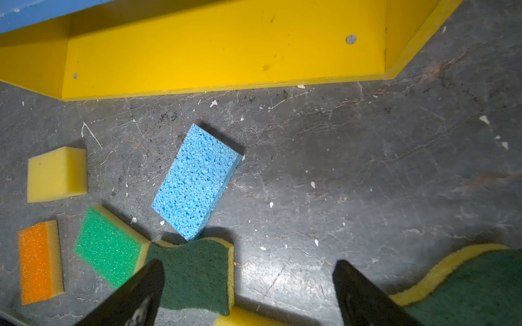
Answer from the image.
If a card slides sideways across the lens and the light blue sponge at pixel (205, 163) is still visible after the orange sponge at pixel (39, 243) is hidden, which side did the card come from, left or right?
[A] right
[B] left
[B]
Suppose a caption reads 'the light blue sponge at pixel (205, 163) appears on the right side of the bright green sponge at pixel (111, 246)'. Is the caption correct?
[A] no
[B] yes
[B]
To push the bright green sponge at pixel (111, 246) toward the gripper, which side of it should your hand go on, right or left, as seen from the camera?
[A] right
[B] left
[B]
